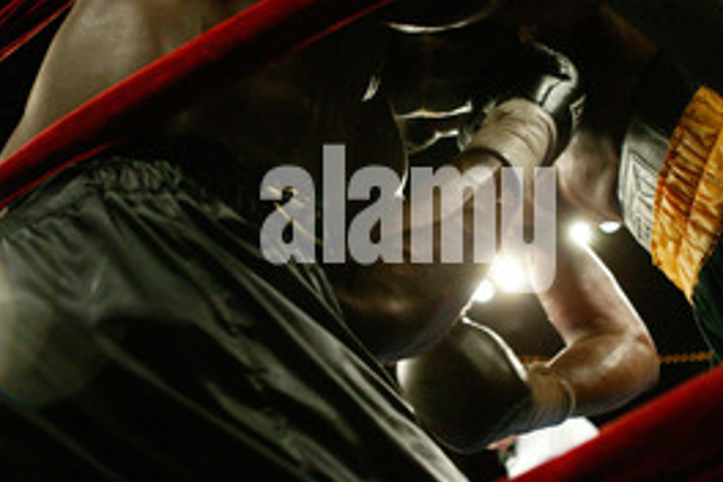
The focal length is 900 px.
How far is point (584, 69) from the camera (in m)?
1.38
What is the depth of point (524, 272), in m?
1.71
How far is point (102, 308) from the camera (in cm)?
88.5
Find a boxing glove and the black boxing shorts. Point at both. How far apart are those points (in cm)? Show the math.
Boxing glove: at (480, 390), depth ≈ 136.1 cm
Black boxing shorts: at (173, 409), depth ≈ 86.3 cm
Offset in the image plane ≈ 33.9 cm
Depth offset = 136.1 - 86.3 = 49.8 cm
Total distance = √(offset in the image plane² + depth offset²) = √(33.9² + 49.8²) = 60.2 cm
